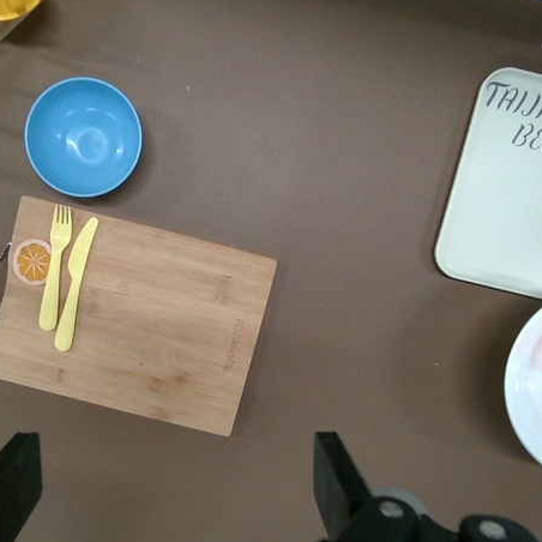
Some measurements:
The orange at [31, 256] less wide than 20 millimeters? No
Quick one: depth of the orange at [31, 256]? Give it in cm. It's 58.1 centimeters away.
